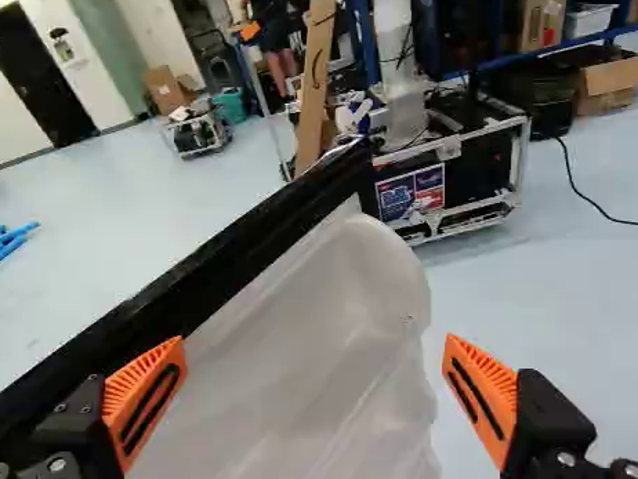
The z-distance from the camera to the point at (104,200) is 3.12 m.
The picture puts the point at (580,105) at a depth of 1.98 m.
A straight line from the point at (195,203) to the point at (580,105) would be 2.53 m long.
